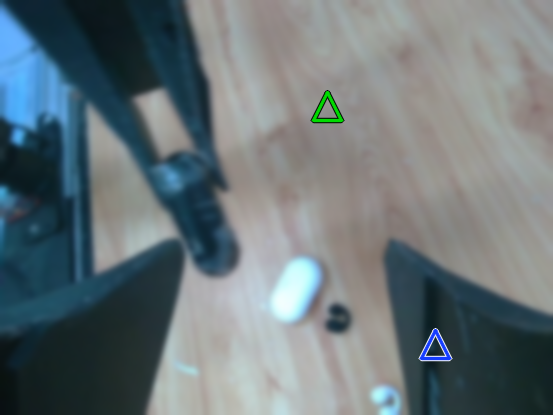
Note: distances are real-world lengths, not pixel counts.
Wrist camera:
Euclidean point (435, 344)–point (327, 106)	396 mm
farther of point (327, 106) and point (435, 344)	point (327, 106)
